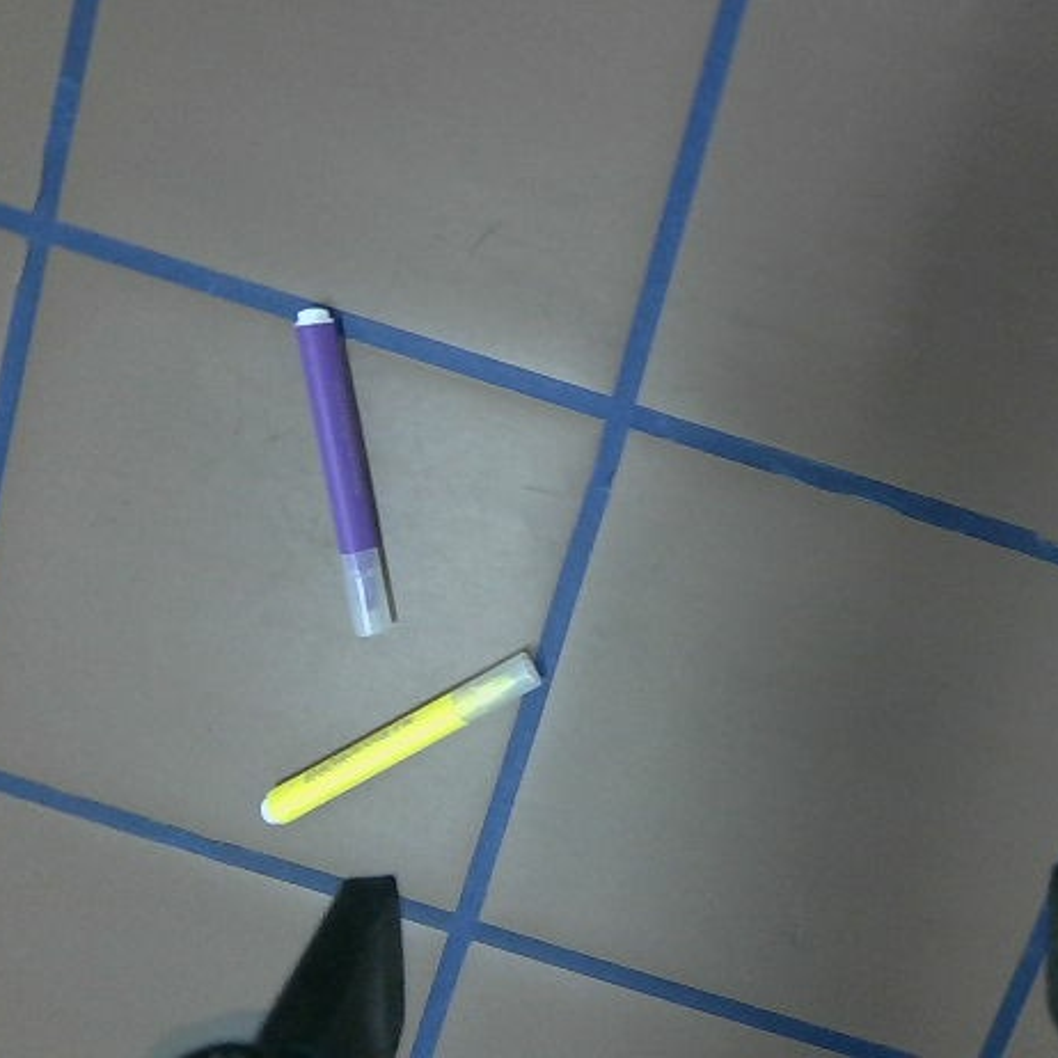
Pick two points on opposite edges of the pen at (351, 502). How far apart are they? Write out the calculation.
True size ~ 13.5 cm
Endpoints: (314, 307), (377, 633)
Size in the image = sqrt((377 - 314)**2 + (633 - 307)**2) = 332 px
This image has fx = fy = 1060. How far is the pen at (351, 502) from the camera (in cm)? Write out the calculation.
Depth = focal length * true size / size in the image = 1060 * 13.5 / 332 = 43.1 cm
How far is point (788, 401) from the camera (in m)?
0.43
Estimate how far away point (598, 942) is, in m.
0.47
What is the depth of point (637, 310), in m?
0.43
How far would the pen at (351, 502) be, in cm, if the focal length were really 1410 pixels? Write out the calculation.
Depth = focal length * true size / size in the image = 1410 * 13.5 / 332 = 57.3 cm
